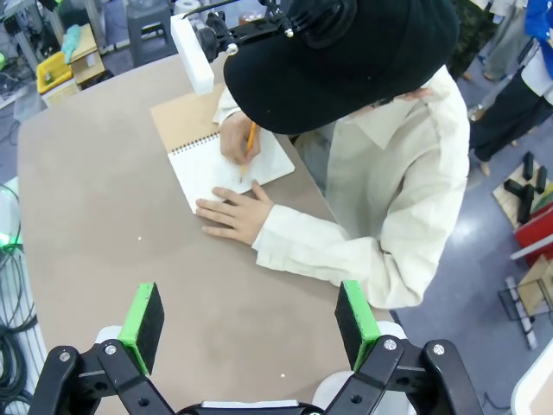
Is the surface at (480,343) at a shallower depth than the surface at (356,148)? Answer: no
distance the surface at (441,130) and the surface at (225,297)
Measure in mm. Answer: 428
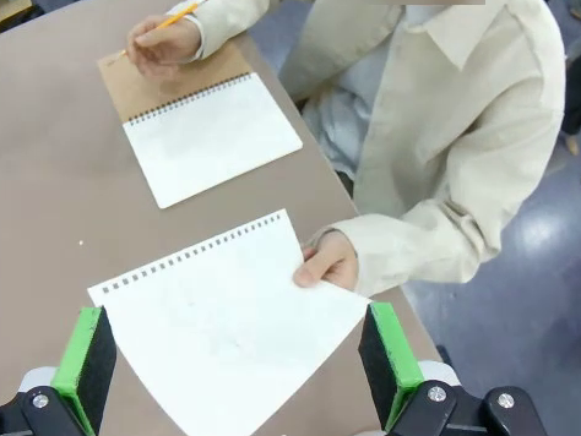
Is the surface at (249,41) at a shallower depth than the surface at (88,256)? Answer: no
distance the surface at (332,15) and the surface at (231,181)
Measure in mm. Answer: 293
